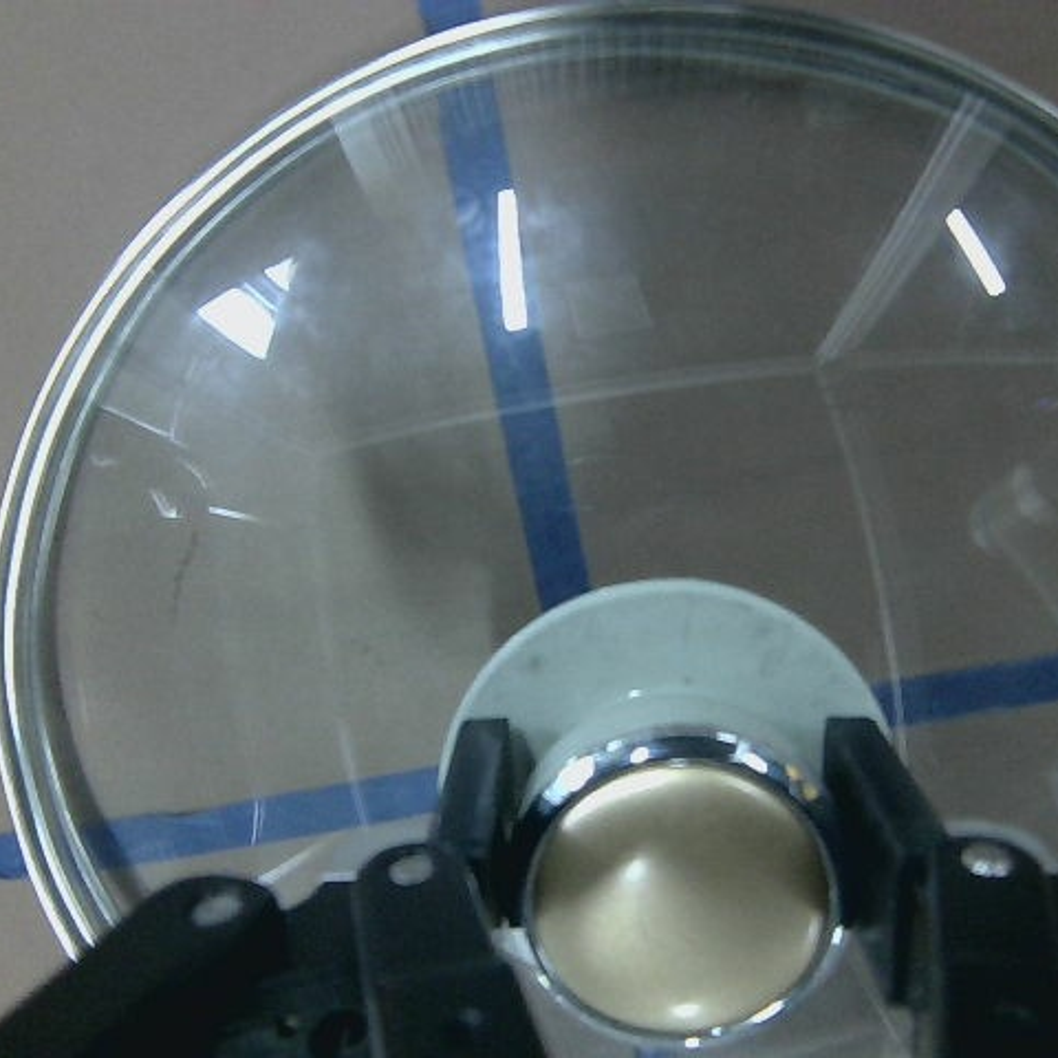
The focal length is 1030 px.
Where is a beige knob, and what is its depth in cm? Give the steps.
Pixel: (679, 882)
Edges: (531, 889), (828, 907)
Apparent span = √((828 - 531)² + (907 - 889)²) = 298 px
Real span ≈ 3.8 cm
Distance from the camera = focal length · real span / apparent span = 1030 · 3.8 / 298 = 13.1 cm
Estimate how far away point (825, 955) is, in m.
0.132
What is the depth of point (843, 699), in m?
0.154
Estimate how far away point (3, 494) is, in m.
0.187
